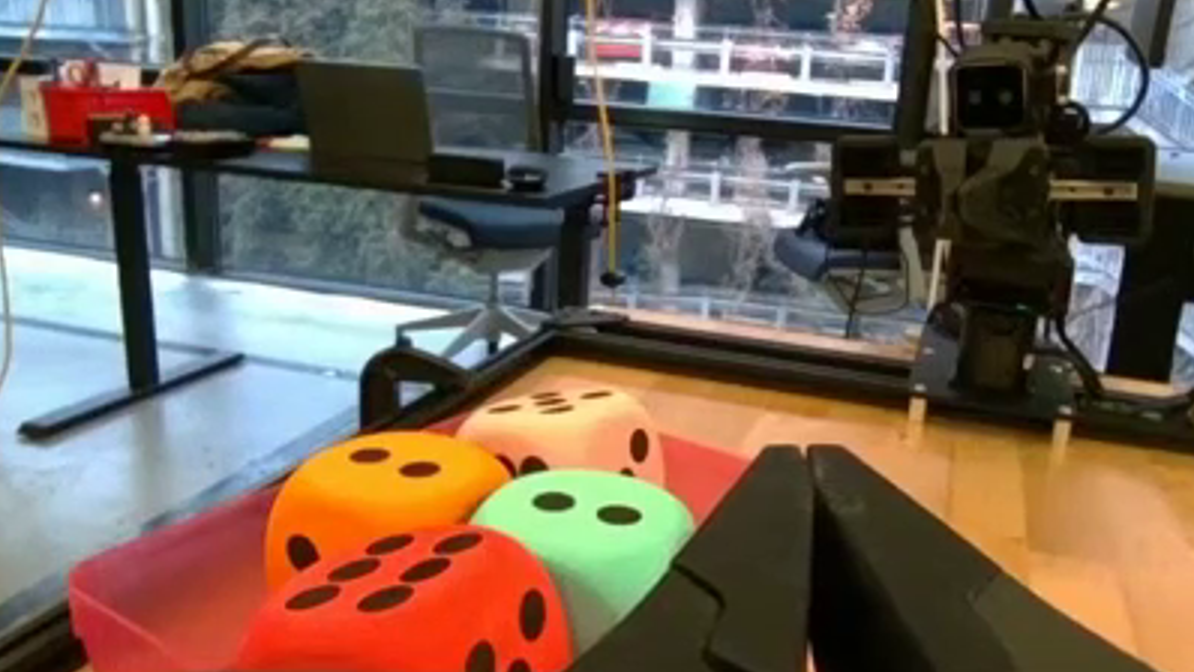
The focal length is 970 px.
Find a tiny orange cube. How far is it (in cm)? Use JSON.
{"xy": [388, 484], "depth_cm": 34.6}
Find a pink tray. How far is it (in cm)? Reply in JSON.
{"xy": [169, 592], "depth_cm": 35.2}
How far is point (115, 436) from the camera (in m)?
2.346
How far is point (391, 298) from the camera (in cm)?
317.0
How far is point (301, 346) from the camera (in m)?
2.873
